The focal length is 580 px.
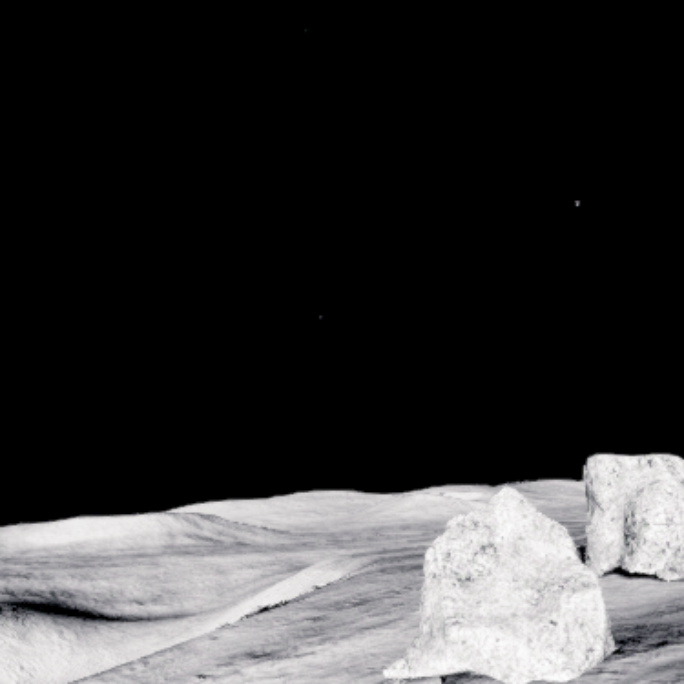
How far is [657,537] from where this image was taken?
79.5ft

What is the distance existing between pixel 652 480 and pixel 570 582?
35.8ft

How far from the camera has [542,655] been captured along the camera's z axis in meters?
15.4

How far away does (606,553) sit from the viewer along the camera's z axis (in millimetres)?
27424

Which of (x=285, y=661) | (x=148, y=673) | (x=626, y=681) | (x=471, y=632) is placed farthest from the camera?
(x=148, y=673)

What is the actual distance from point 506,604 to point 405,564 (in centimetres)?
5363

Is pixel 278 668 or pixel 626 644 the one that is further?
pixel 278 668

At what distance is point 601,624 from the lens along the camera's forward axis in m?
16.1

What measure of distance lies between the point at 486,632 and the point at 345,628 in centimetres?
2098

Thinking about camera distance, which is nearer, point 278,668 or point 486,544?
point 486,544

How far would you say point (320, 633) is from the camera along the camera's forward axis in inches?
1377

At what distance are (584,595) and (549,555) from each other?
282cm

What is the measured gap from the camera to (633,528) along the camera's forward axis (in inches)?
1004

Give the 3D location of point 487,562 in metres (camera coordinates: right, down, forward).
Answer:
(5.24, 8.10, 19.72)

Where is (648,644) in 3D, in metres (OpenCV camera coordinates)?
(9.32, 9.35, 16.25)

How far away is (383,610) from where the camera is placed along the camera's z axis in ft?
120

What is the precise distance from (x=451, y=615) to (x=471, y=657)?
149 centimetres

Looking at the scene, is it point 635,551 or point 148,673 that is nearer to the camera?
point 635,551

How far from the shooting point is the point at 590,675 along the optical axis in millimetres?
14835

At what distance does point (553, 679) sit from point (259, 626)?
31.9 m

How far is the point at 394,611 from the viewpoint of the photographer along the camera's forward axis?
35.0 metres

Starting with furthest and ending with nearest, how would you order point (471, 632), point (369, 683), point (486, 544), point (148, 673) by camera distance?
point (148, 673), point (369, 683), point (486, 544), point (471, 632)

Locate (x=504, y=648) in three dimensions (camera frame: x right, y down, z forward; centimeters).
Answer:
(477, 913, 1579)
